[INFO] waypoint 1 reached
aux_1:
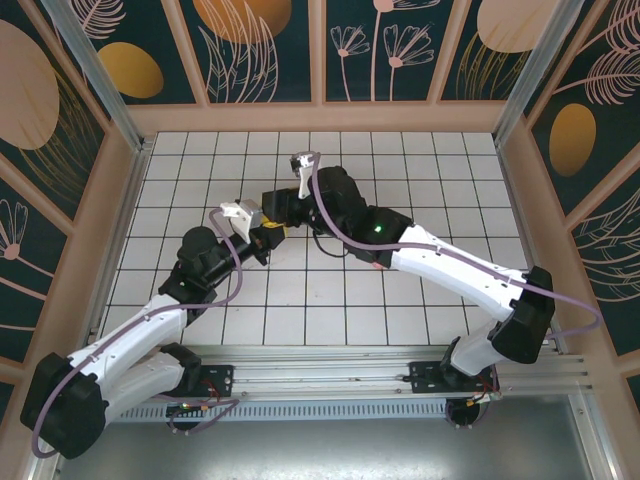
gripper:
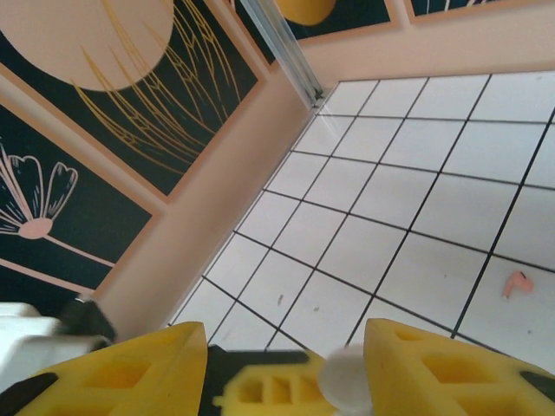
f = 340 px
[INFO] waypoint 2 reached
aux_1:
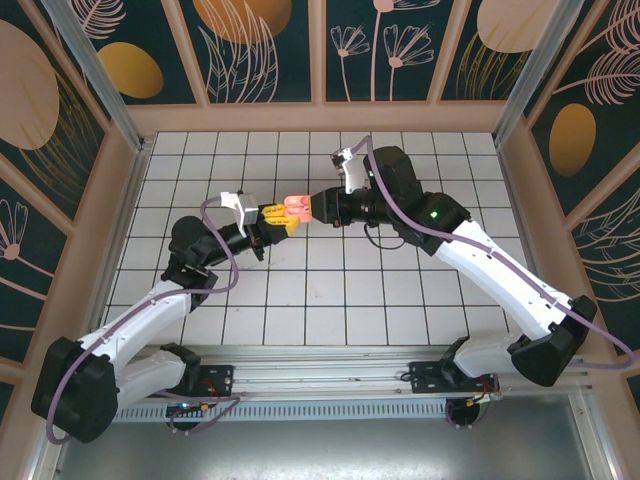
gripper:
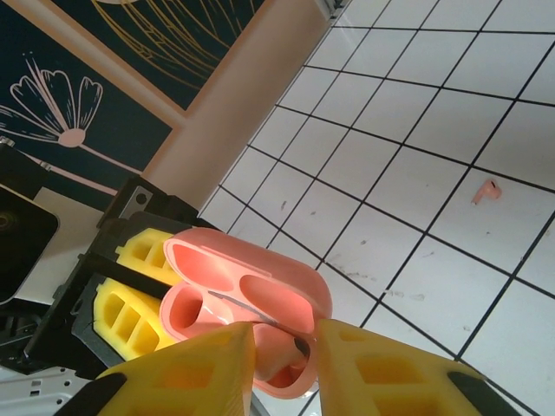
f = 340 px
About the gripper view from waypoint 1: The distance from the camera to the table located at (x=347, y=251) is 49.0 centimetres.
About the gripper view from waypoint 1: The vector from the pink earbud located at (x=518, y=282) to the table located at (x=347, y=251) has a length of 20.5 centimetres.
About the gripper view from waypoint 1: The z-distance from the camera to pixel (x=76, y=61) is 49.5 centimetres.
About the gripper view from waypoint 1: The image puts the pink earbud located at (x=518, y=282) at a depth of 34.9 centimetres.
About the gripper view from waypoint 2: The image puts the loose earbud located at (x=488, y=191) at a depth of 39.0 centimetres.
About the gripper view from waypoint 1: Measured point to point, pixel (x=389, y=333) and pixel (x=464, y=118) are 53.2 centimetres apart.
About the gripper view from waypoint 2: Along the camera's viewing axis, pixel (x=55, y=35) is 51.2 centimetres out.
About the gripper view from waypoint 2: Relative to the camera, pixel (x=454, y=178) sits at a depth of 42.2 centimetres.
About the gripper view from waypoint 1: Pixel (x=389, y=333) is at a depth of 7.9 centimetres.
